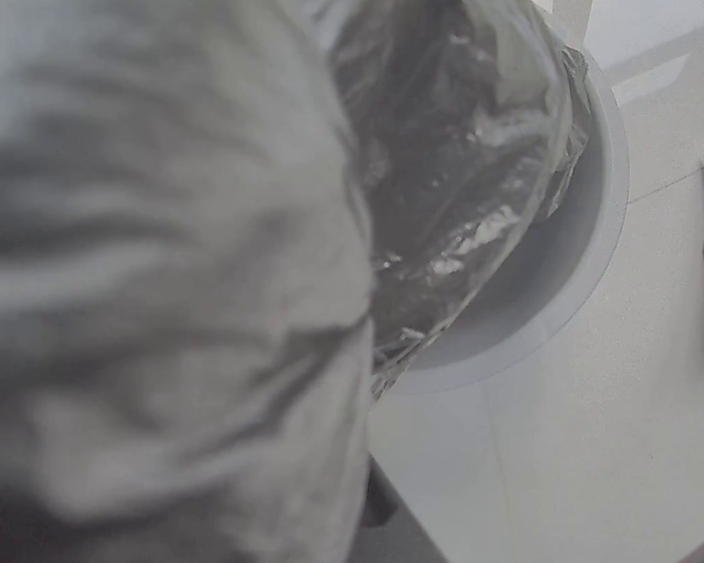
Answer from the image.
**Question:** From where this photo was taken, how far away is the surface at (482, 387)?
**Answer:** 38.0 centimeters.

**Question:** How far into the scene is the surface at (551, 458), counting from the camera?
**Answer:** 34.8 centimeters.

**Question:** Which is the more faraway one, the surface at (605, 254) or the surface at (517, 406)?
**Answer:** The surface at (517, 406).

